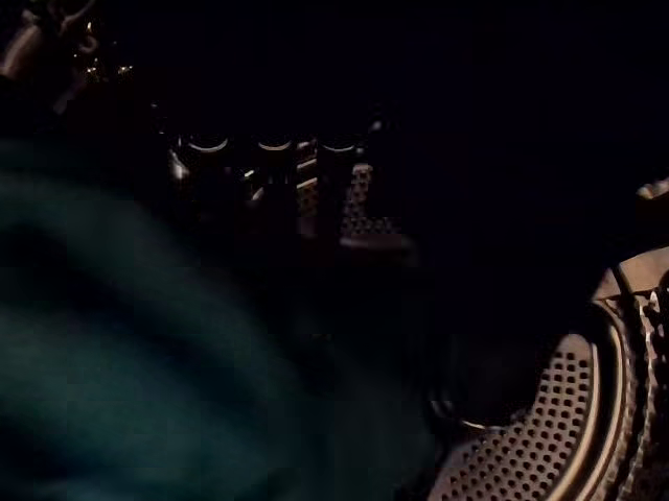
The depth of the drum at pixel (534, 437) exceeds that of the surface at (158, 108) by 29.4 cm.
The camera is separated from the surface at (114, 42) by 9.4 cm.
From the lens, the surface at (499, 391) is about 14.0 cm away.
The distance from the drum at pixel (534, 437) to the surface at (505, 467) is 5.2 cm.
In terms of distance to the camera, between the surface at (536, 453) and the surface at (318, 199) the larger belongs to the surface at (536, 453).
